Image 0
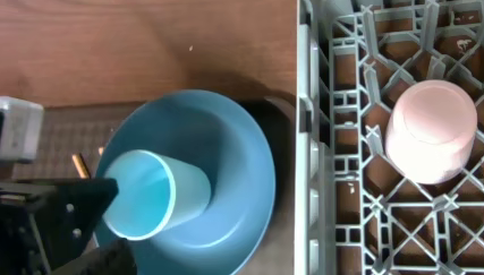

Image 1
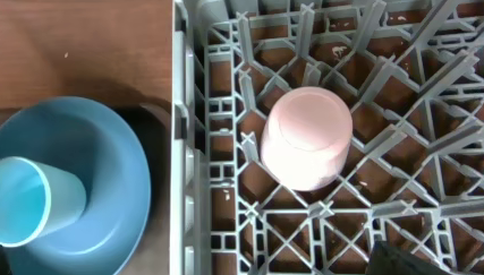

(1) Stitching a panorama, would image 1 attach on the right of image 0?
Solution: yes
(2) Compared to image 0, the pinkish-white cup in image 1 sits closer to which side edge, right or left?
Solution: left
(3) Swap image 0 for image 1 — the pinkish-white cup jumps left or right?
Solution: left
